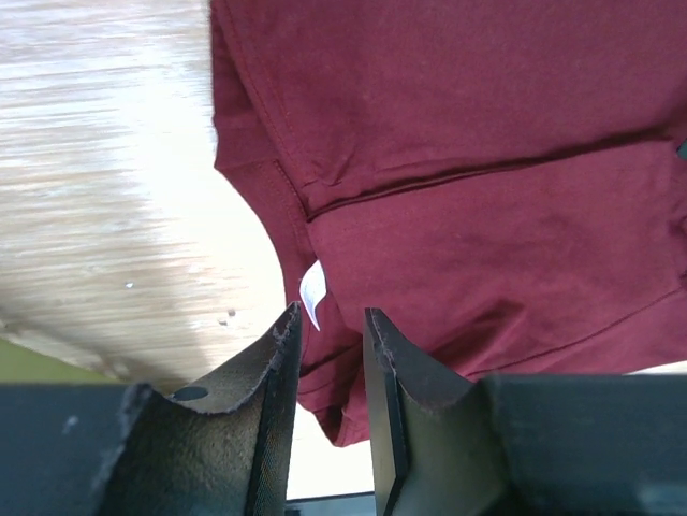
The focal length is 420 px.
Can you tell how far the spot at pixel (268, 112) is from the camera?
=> The depth is 17.8 centimeters.
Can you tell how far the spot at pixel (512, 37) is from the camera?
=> The depth is 17.3 centimeters.
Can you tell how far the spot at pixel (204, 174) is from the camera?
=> The depth is 20.8 centimeters.
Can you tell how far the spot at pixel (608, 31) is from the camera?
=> The depth is 17.5 centimeters.
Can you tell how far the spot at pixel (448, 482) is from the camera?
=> The depth is 5.1 centimeters.
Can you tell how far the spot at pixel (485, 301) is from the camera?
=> The depth is 25.7 centimeters.
